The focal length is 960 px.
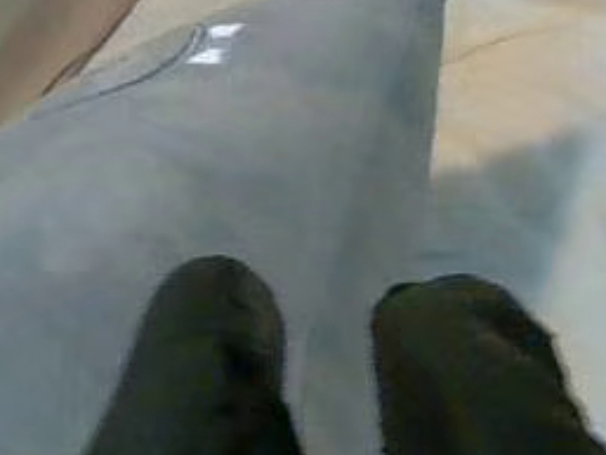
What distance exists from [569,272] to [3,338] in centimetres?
19.9

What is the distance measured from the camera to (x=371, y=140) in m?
0.27

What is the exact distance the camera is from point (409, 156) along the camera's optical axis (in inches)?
11.30

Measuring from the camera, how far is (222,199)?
224 mm

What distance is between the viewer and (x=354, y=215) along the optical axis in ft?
0.84

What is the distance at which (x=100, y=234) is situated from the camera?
204 millimetres

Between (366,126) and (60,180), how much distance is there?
93 mm

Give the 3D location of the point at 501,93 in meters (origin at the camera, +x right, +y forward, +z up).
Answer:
(0.086, 0.422, 0.059)

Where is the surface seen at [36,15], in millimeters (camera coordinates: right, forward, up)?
(-242, 848, 192)

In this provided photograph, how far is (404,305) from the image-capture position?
0.09 metres

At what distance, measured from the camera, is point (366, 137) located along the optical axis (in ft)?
0.89

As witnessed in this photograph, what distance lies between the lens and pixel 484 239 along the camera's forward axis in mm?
356

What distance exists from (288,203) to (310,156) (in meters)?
0.02

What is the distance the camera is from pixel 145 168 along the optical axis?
0.22 metres

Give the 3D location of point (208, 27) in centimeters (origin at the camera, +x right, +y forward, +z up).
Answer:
(-3.0, 29.4, 6.2)
